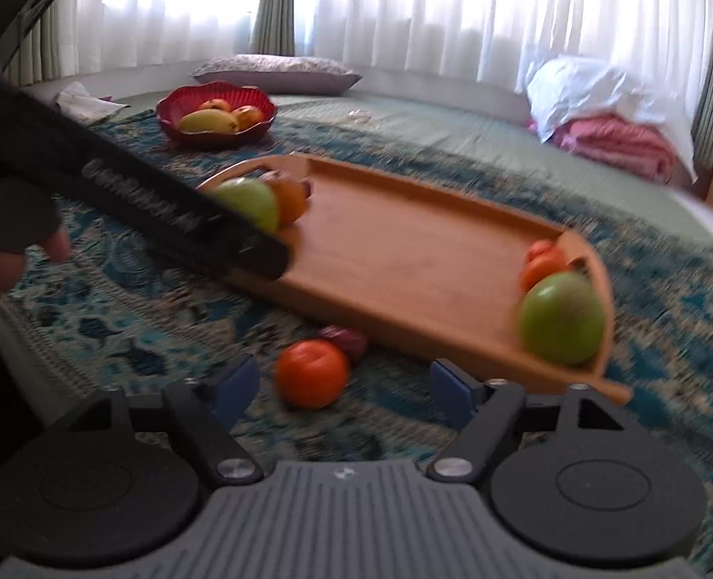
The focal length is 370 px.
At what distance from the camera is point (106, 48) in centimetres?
87.6

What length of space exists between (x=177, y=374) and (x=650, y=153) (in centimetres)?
156.8

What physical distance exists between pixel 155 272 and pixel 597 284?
35.0cm

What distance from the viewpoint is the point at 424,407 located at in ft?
0.633

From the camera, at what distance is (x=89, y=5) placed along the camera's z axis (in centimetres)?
71.2

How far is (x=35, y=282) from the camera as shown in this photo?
0.224m

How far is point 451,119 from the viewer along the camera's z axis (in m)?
1.200

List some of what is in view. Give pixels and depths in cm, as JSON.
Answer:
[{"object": "dark red fruit", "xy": [346, 341], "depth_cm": 20.5}, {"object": "tangerine", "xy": [312, 374], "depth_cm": 17.6}]

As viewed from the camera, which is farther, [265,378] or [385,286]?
[385,286]

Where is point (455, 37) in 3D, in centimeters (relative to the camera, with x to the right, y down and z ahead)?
(46.9, -115.7, 138.8)

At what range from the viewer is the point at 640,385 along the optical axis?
0.206 m

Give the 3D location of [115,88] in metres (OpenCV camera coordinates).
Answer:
(-0.887, -0.734, 1.010)

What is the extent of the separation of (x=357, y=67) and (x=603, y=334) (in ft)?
6.042

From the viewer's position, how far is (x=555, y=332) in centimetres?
19.1

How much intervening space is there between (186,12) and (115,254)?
59.12 inches

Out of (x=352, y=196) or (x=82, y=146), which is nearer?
(x=82, y=146)

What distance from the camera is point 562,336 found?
18.8cm

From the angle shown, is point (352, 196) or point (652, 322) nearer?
point (652, 322)
